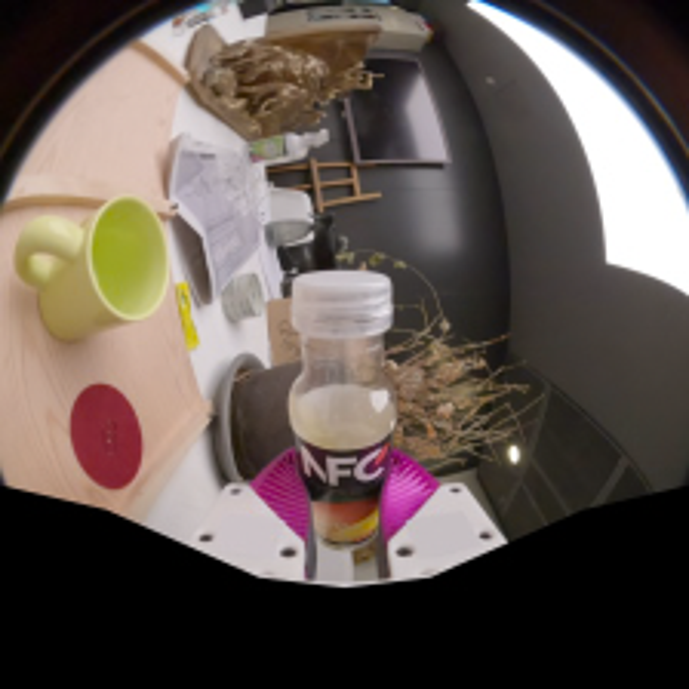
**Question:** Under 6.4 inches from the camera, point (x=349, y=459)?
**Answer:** yes

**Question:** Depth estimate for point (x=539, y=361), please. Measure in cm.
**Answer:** about 208.7 centimeters

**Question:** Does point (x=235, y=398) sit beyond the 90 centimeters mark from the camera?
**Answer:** no

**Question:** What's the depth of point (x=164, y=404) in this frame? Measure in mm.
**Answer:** about 241 millimeters

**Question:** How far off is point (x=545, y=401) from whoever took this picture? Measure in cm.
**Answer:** about 197.9 centimeters

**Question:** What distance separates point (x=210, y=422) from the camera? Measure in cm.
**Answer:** about 33.8 centimeters

